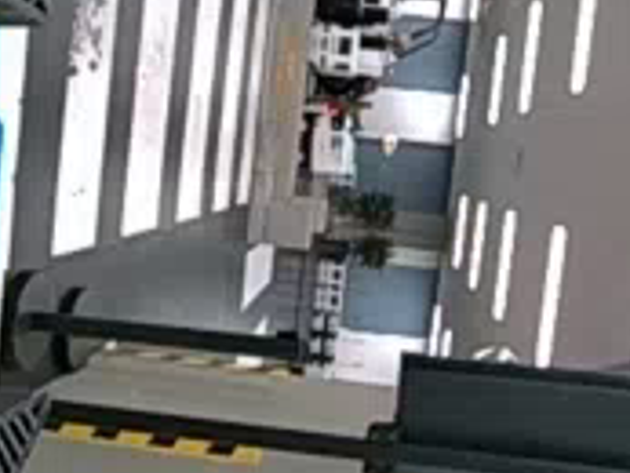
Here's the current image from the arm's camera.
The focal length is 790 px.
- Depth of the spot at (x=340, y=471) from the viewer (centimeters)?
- I'd estimate 250.9 cm.
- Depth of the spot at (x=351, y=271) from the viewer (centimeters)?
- I'd estimate 1052.9 cm.
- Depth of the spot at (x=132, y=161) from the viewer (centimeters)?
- I'd estimate 339.6 cm.
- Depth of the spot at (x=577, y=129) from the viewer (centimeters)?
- I'd estimate 640.8 cm.
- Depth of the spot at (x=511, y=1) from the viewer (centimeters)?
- I'd estimate 877.3 cm.
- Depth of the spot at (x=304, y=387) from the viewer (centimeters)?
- I'd estimate 312.1 cm.
